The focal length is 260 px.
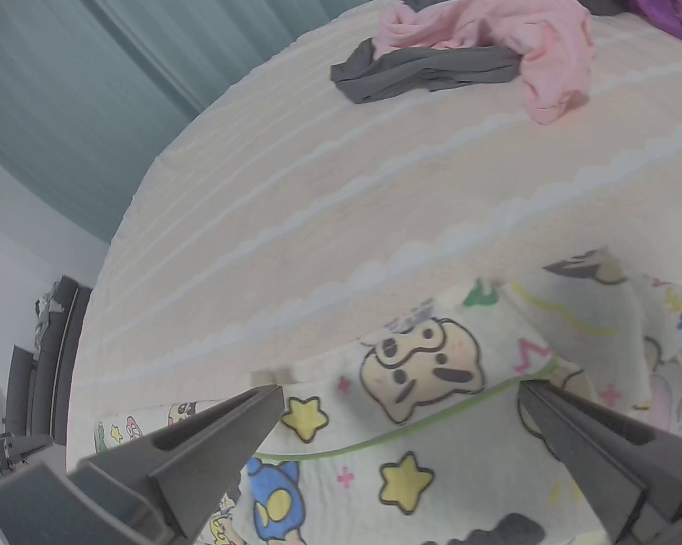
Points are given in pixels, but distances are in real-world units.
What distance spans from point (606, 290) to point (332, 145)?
0.238 m

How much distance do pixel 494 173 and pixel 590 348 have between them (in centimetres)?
11.1

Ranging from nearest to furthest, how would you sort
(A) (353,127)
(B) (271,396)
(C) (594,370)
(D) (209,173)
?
(C) (594,370)
(B) (271,396)
(A) (353,127)
(D) (209,173)

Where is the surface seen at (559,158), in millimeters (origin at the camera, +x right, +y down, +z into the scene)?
(124, -67, 108)

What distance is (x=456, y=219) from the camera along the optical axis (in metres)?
0.130

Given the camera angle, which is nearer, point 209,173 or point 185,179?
point 209,173

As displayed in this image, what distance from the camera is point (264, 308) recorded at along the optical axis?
7.16 inches

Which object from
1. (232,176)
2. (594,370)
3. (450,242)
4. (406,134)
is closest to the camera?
(594,370)

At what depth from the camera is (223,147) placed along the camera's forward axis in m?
0.445

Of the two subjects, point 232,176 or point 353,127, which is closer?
point 353,127

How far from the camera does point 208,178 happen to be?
40.1 centimetres

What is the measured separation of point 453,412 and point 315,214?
160mm

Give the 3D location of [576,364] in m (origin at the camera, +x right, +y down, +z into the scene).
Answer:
(0.074, 0.032, 0.060)

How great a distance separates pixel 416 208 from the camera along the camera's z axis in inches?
5.85

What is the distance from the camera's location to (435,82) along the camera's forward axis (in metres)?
0.193

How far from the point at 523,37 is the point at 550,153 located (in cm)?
10.1

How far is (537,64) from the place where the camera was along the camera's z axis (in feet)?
0.365

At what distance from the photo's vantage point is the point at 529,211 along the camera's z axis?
0.355 ft

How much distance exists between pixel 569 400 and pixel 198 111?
1678 mm

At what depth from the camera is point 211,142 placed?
1.738 feet

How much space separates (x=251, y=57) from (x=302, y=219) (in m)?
1.337

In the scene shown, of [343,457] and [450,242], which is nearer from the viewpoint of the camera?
[343,457]

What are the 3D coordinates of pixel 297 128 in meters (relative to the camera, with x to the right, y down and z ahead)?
(-0.060, -0.176, 0.297)
